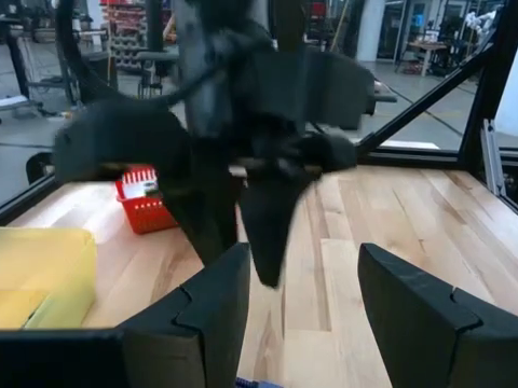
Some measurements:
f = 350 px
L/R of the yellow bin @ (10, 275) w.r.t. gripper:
Left
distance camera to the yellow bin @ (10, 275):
0.345 meters
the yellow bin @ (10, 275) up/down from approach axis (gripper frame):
0.141 meters down
